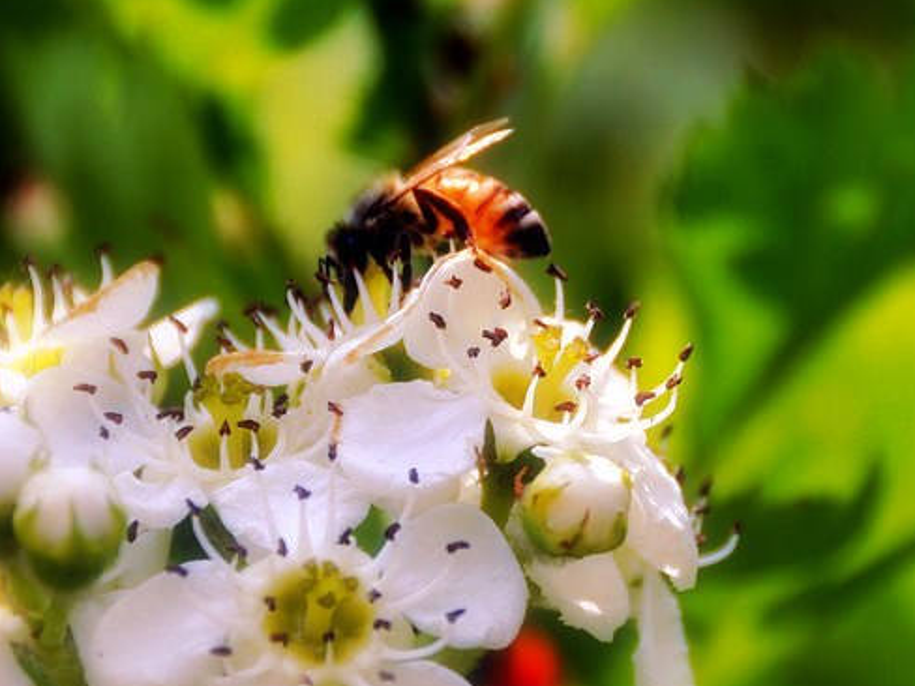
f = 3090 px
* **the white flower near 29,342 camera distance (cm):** 18.2
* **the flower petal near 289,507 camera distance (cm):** 16.9
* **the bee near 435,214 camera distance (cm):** 18.6
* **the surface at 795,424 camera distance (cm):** 20.9
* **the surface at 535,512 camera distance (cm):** 16.8
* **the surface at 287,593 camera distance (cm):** 17.0
